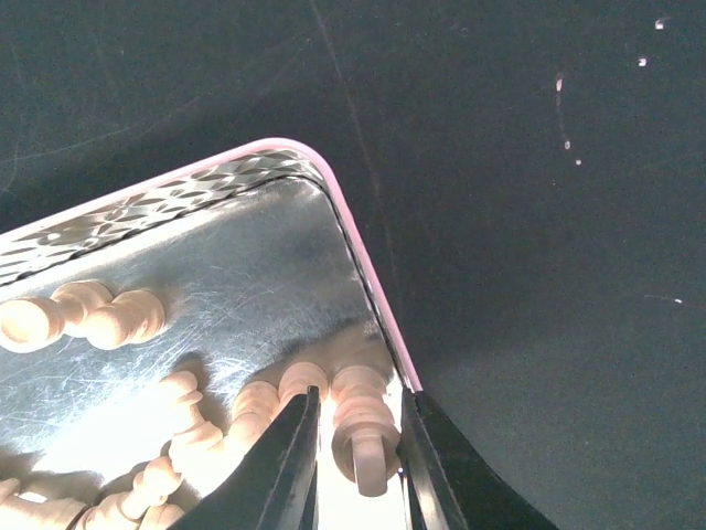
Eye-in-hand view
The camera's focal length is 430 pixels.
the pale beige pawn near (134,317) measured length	21 mm
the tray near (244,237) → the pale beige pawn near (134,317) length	38 mm
